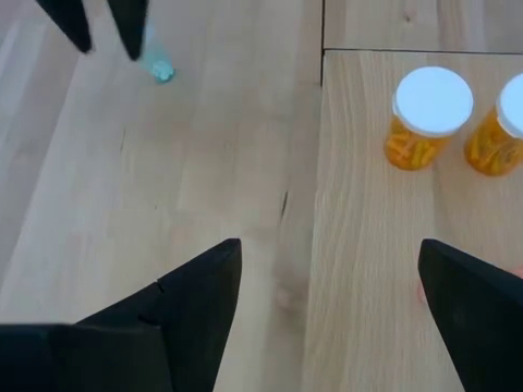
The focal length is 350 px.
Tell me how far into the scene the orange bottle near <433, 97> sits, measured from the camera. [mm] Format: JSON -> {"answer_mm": 208}
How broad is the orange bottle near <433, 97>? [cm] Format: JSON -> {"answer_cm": 4.1}
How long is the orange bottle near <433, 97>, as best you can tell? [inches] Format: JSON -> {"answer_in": 2.8}
